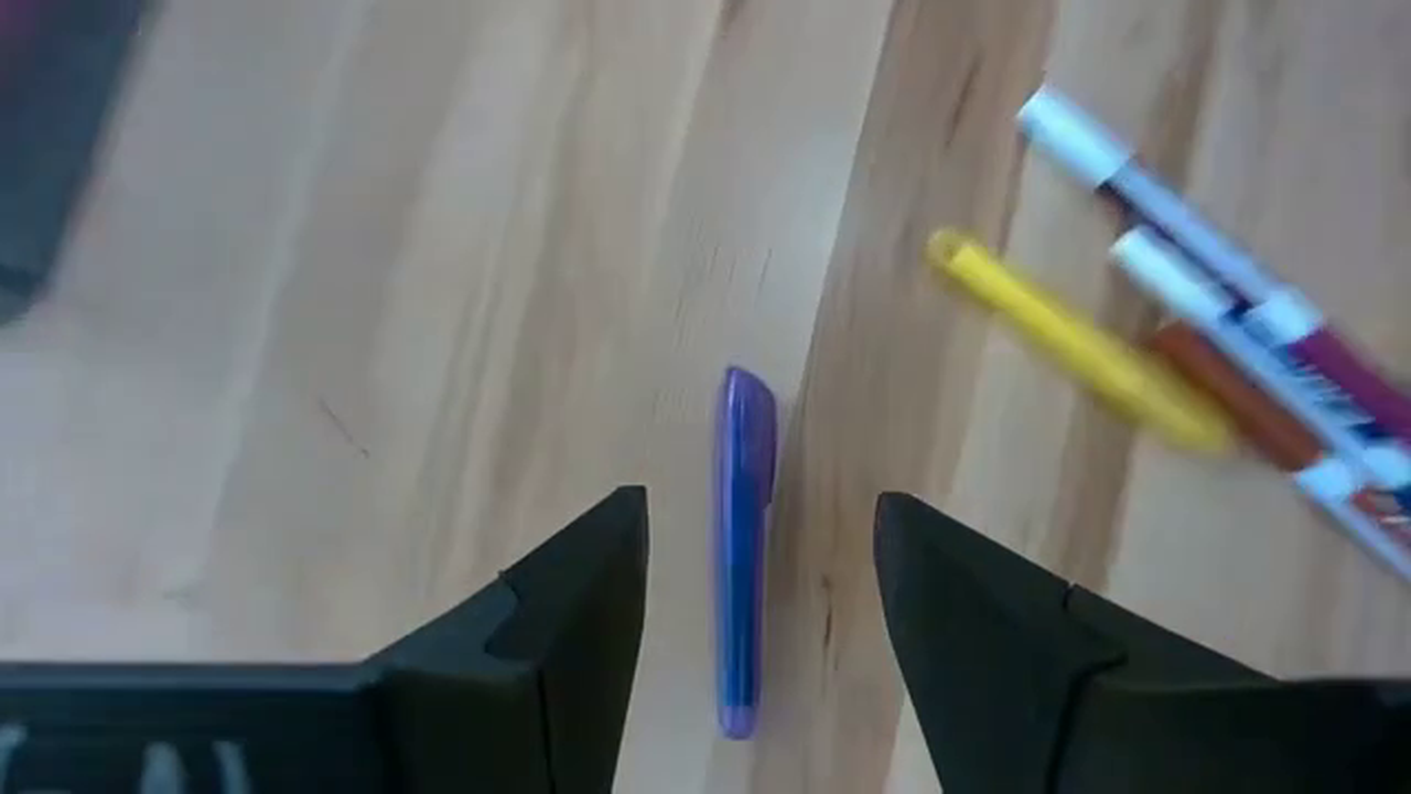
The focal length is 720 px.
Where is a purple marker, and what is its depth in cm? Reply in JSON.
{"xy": [748, 530], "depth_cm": 16.9}
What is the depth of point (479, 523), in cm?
17.6
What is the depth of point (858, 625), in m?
0.177
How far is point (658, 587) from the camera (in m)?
0.176
